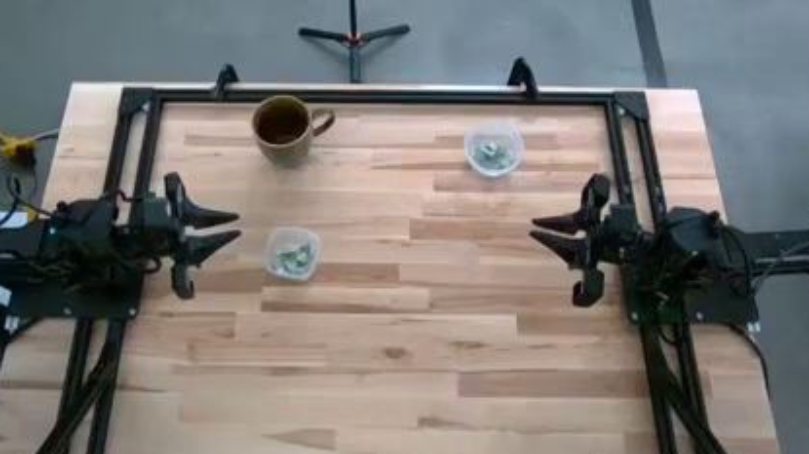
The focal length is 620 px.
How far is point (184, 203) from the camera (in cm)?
89.9
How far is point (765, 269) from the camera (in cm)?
91.3
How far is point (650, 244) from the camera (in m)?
0.852
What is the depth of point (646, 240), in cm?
85.5
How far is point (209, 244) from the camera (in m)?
0.871
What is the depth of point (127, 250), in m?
0.854
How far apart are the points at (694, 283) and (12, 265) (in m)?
0.998
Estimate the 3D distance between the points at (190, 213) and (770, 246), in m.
0.817
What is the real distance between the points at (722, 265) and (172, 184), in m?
0.773
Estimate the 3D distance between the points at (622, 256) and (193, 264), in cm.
57.9
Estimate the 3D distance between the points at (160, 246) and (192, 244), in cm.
4.1
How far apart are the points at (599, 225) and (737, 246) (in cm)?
18.7
